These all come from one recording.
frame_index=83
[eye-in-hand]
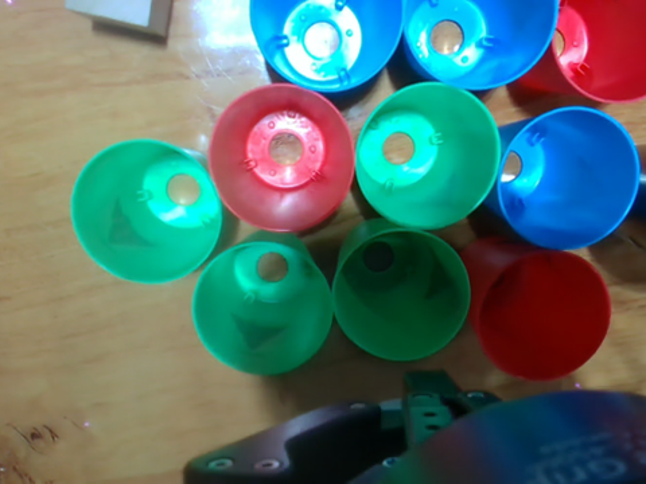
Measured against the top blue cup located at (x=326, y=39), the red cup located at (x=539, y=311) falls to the right in the image.
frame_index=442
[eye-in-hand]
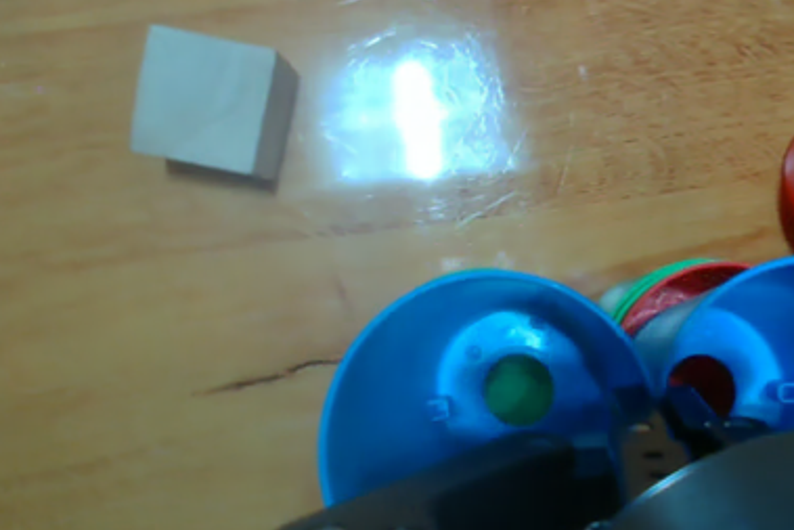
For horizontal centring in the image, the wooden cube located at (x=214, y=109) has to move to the right.
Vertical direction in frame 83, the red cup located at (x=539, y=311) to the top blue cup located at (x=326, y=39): up.
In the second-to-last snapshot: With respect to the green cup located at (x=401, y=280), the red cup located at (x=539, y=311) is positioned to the right in the frame.
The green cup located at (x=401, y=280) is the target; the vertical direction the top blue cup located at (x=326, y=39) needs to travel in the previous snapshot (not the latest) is down.
